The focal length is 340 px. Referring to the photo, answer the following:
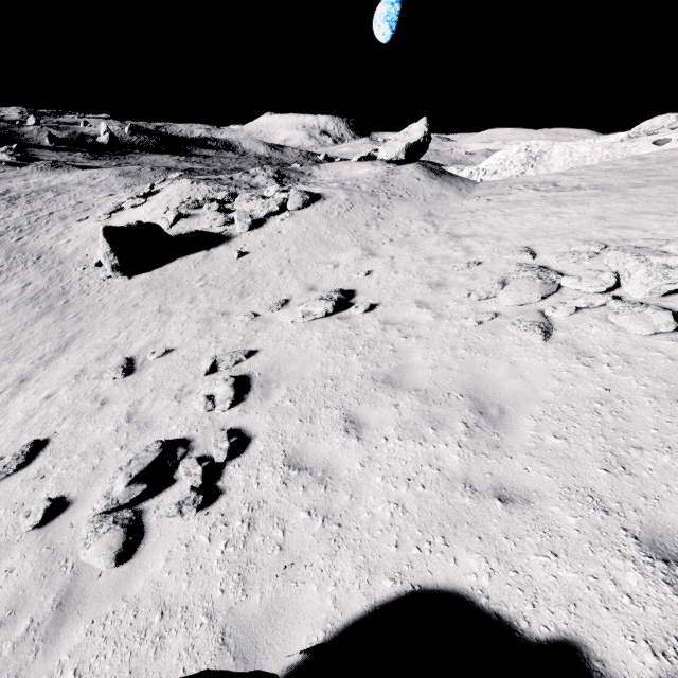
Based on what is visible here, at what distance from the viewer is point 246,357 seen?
8188 mm

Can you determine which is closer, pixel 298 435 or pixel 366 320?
pixel 298 435

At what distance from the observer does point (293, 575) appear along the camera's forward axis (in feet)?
12.6

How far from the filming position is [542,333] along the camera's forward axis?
615 centimetres

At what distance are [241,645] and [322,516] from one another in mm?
1466

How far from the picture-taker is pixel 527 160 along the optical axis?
66.5 feet

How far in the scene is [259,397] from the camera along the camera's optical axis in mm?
6797

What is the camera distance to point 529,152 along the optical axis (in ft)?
65.9

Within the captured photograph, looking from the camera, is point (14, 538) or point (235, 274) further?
point (235, 274)

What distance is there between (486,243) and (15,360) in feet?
52.4

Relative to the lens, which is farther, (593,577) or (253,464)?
(253,464)

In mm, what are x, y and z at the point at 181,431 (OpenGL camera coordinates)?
(-2991, -1762, -6445)

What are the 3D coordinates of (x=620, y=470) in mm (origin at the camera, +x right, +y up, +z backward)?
(3204, -1502, -3861)

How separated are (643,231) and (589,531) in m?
8.80

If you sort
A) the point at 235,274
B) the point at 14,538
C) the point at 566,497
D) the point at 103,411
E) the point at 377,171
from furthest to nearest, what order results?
the point at 377,171 → the point at 235,274 → the point at 103,411 → the point at 14,538 → the point at 566,497

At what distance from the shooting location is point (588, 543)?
3.38 meters

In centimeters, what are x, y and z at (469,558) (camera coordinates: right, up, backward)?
(137, -230, -354)

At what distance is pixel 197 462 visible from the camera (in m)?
5.48

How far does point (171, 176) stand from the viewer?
85.3 ft

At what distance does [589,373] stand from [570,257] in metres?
4.44

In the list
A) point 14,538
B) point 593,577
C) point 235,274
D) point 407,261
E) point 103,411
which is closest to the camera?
point 593,577

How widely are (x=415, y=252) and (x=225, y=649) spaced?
36.8ft

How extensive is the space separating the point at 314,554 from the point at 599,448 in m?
3.67
